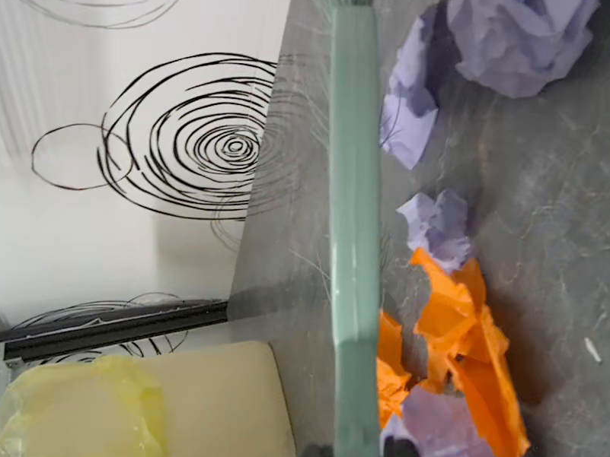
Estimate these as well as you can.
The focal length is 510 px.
Query: How much distance separates the camera from pixel (166, 91)? No need to be exact.
Result: 61 cm
Query: How much distance separates the camera from pixel (450, 20)? No need to be exact.
Result: 21 cm
Query: How much distance separates the camera from the mint-green brush at (354, 197)? No need to be exact.
Result: 10 cm
Query: How much distance separates the camera from pixel (291, 170)? No need to be exact.
Result: 53 cm
Query: How much distance separates the camera from the lavender scrap at (525, 22)? No need to be exact.
Result: 17 cm
Query: How much distance separates the camera from pixel (361, 109)? No need to be exact.
Result: 10 cm
Query: Quick one: depth of pixel (159, 125)? No need to be exact.
Result: 65 cm
